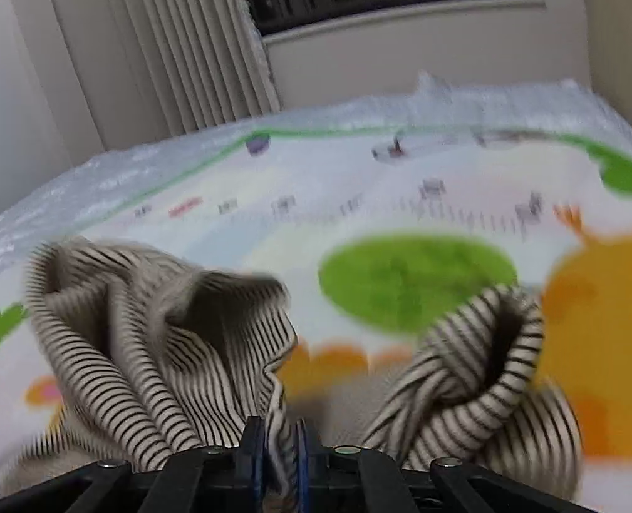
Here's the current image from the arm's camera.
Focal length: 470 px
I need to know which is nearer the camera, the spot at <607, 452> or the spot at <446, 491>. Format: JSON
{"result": "spot at <446, 491>"}
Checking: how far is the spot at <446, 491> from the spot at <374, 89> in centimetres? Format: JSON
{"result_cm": 209}
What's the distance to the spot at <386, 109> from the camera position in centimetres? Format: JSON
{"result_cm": 97}
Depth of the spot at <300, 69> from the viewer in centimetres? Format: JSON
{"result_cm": 207}
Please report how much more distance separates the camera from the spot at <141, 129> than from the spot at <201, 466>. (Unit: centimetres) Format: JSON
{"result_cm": 210}
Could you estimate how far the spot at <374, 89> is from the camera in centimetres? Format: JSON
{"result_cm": 199}
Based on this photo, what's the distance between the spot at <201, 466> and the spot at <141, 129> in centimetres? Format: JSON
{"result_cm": 236}
